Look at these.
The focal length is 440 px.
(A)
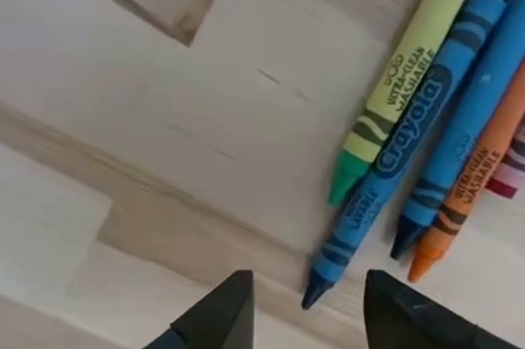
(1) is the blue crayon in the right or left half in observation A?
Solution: right
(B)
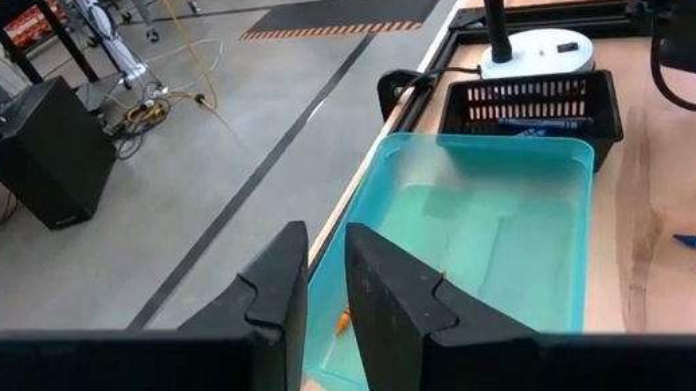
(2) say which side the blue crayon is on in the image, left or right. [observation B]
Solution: right
